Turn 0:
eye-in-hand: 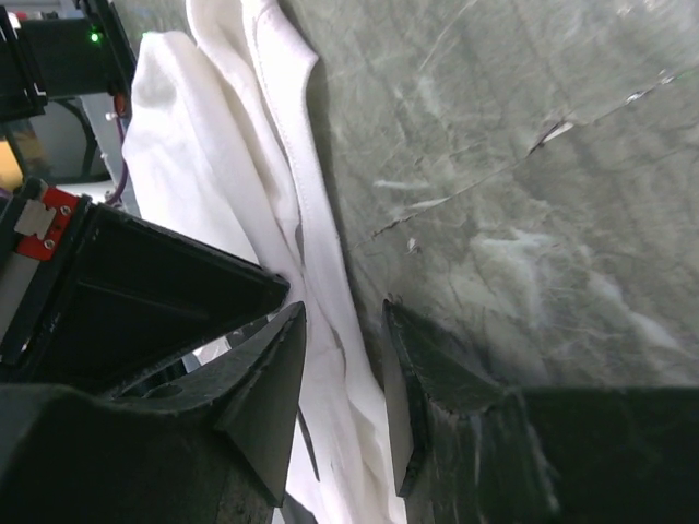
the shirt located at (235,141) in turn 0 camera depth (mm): 173
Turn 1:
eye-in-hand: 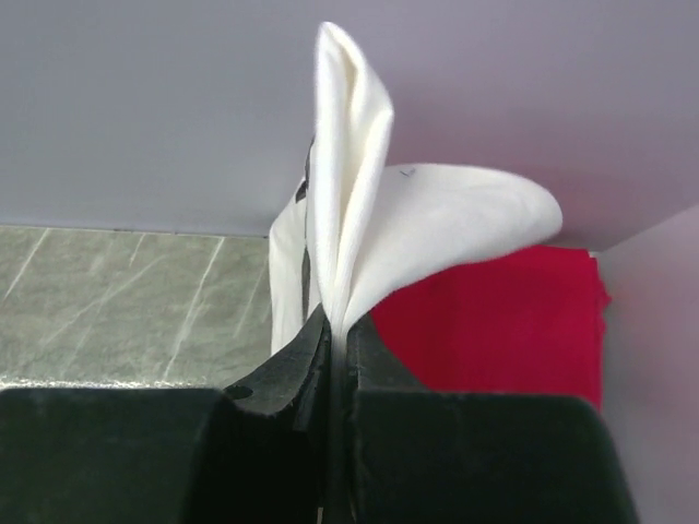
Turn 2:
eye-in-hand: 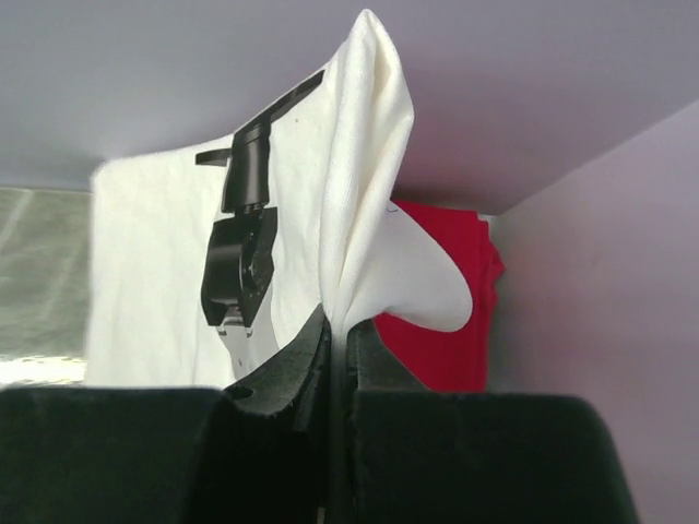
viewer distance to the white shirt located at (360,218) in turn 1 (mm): 126
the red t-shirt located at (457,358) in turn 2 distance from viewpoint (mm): 315
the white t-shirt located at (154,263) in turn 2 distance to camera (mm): 268
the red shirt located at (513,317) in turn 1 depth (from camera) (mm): 358
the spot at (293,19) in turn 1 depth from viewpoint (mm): 165
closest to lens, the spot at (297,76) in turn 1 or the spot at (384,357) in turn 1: spot at (384,357) in turn 1
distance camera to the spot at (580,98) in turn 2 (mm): 210
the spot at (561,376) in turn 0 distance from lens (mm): 99
